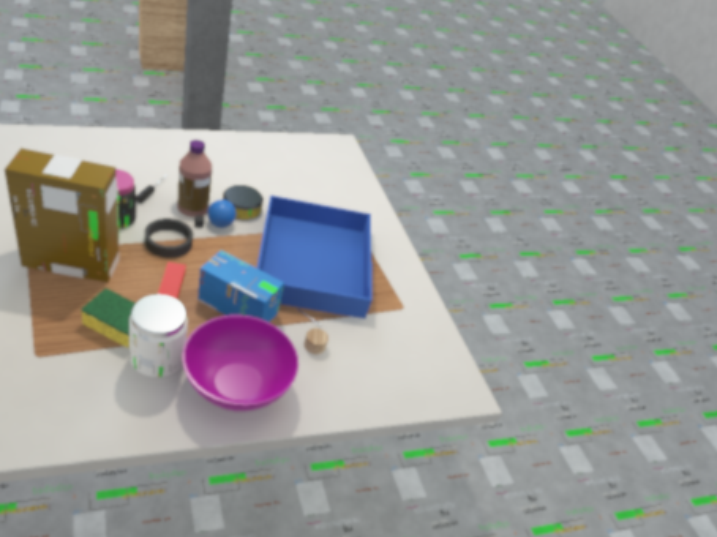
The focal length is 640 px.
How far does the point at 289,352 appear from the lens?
40.25 inches

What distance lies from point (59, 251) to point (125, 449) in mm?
384

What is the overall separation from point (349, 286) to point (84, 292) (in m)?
0.486

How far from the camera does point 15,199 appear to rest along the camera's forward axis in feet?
3.269

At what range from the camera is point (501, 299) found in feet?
8.285

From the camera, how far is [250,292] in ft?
3.485

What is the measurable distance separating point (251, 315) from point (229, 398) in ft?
0.531

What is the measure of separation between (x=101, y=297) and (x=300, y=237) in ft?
1.432

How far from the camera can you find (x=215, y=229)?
1.286 meters

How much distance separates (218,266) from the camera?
1.093 m

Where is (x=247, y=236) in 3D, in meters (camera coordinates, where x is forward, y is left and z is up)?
(1.293, 0.226, 0.065)

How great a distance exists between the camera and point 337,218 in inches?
53.78

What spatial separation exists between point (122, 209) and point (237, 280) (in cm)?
29.3

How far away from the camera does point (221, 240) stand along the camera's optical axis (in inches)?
49.76

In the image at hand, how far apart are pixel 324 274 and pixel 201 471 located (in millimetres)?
767

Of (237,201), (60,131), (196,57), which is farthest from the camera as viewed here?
(196,57)

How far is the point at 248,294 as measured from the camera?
1.061m

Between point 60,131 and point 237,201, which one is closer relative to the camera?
point 237,201

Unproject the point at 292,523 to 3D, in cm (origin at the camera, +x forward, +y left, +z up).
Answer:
(162.9, 17.0, -66.5)

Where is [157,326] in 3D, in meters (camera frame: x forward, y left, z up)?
(0.923, 0.296, -0.084)

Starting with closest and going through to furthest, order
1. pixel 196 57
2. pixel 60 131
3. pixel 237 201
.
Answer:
pixel 237 201, pixel 60 131, pixel 196 57
